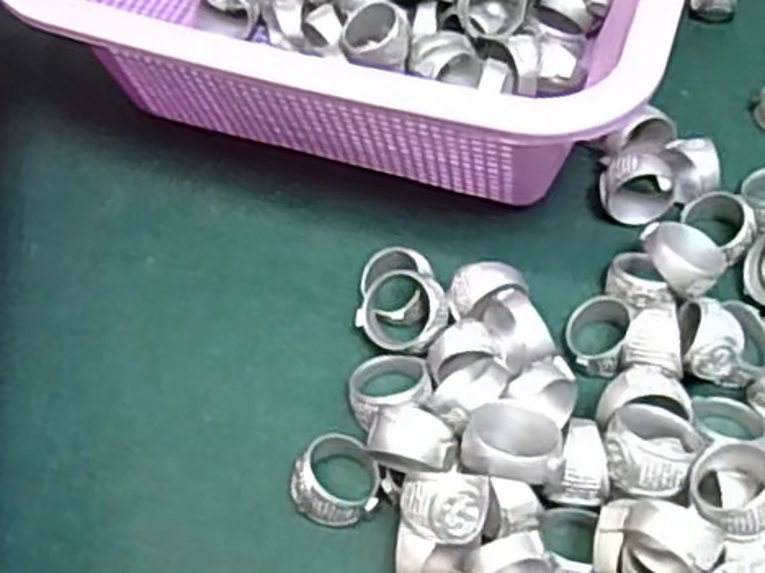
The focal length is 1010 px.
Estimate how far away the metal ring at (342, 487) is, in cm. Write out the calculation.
Edge pixels: (336, 432), (336, 529)
True span ≈ 2.9 cm
Span in the image = 529 − 432 = 97 px
Depth = focal length × true span / span in the image = 1010 × 2.9 / 97 = 30.2 cm
